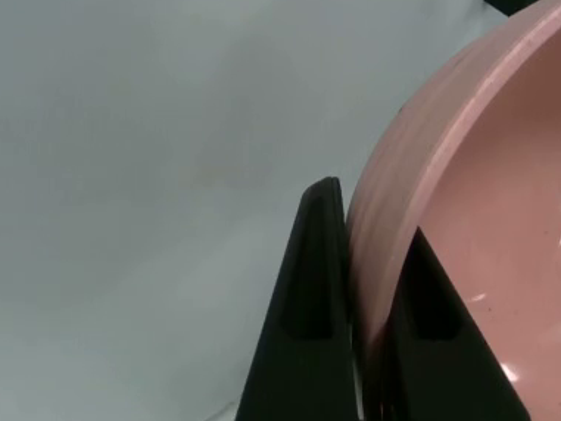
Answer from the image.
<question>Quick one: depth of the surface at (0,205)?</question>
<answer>approx. 16.8 cm</answer>
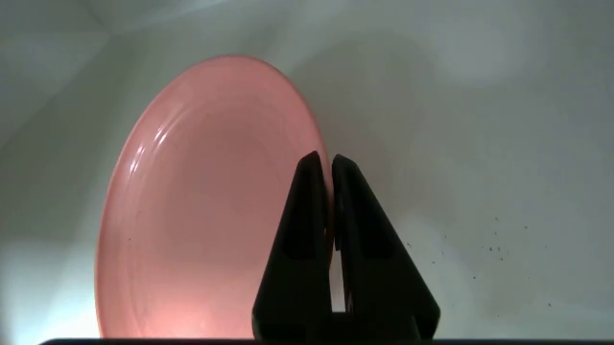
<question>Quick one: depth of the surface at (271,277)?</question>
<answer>approx. 7.3 cm</answer>
